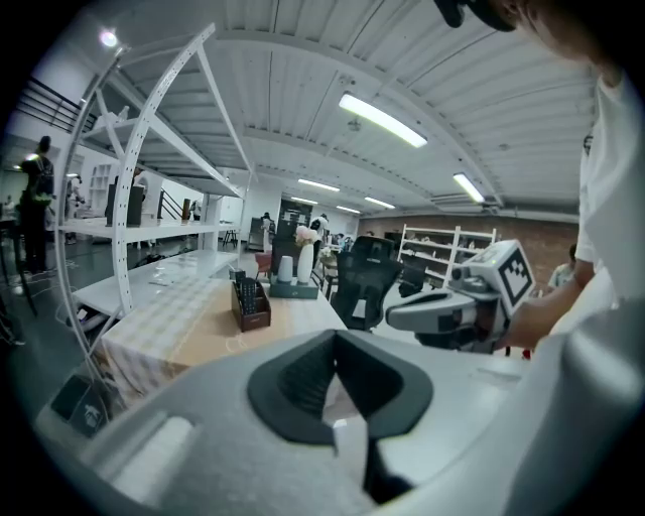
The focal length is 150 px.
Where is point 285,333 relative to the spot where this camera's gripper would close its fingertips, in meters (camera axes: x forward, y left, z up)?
(0.358, 0.154, -0.204)

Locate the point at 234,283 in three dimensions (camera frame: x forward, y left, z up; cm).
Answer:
(48.5, 33.7, -9.7)

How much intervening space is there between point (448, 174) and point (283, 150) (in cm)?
367.3

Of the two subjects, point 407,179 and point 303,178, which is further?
point 303,178

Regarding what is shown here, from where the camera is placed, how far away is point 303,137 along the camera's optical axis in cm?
245.0

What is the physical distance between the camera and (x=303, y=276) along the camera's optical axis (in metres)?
0.797

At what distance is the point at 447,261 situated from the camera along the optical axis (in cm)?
348.5

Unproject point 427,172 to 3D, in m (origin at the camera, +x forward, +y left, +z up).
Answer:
(2.734, -2.149, 1.830)

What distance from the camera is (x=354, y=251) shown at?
44.38 inches

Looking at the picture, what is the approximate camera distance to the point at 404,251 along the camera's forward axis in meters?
4.710

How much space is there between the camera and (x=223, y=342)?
0.350m

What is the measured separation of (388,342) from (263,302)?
1.644ft

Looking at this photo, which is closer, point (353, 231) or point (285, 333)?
point (285, 333)

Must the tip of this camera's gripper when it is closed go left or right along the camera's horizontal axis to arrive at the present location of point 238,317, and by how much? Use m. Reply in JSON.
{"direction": "left", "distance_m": 0.306}

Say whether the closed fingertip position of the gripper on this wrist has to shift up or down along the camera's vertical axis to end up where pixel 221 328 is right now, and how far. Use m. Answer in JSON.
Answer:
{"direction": "down", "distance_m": 0.178}

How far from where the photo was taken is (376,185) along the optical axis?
4.169 metres

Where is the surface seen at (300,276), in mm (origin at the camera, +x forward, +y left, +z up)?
(798, 152, -108)

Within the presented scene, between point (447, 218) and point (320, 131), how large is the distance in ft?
13.999

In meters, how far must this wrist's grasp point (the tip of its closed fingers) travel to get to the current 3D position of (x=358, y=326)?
1.252

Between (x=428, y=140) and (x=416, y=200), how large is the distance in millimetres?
2914

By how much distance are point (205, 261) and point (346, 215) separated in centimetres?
462.6

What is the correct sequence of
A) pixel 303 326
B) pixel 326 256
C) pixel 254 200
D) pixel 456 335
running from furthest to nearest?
pixel 254 200 > pixel 326 256 > pixel 303 326 > pixel 456 335

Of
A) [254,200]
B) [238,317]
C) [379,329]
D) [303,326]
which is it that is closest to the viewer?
[238,317]

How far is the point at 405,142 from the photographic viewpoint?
2028 mm

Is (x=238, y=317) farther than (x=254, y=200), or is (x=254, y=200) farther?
(x=254, y=200)

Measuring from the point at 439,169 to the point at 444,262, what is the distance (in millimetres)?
2408

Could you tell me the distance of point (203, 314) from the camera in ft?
1.409
